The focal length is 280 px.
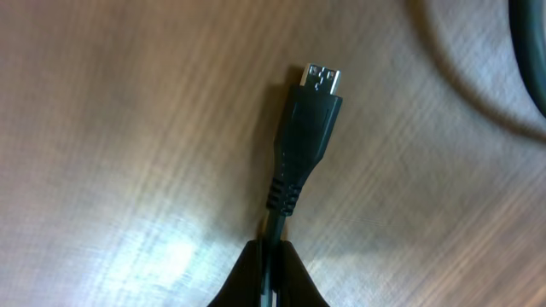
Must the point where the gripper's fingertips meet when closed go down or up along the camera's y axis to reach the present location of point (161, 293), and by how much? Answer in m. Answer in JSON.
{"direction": "down", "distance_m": 0.020}

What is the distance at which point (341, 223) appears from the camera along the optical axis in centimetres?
9.7

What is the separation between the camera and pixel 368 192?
3.71 inches

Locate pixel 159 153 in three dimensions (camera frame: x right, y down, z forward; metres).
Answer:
(-0.037, 0.000, 0.093)

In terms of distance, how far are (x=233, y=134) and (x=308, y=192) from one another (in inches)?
1.26

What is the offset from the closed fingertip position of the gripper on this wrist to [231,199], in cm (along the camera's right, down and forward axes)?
(-1.3, -1.9, 0.1)

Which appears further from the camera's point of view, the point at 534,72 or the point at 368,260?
the point at 368,260

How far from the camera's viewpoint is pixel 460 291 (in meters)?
0.102

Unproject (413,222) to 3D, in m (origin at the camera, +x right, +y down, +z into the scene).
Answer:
(0.050, 0.024, 0.096)

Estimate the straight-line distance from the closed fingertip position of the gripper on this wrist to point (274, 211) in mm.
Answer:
15

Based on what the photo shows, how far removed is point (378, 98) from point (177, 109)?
0.210ft

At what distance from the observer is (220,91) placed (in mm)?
88

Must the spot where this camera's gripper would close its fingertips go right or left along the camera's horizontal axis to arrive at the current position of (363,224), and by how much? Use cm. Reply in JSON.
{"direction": "right", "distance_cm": 3.3}

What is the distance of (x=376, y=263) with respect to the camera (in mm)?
101

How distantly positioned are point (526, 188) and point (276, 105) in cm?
8.8

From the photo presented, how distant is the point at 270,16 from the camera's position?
0.082m

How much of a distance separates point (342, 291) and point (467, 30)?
9.7 cm

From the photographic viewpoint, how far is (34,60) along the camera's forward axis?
0.285 feet

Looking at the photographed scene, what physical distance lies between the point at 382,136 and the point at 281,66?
1.55 inches

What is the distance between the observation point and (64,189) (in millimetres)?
97

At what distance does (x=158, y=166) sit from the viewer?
9.4 cm

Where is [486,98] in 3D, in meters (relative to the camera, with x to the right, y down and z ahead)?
(0.068, -0.017, 0.086)
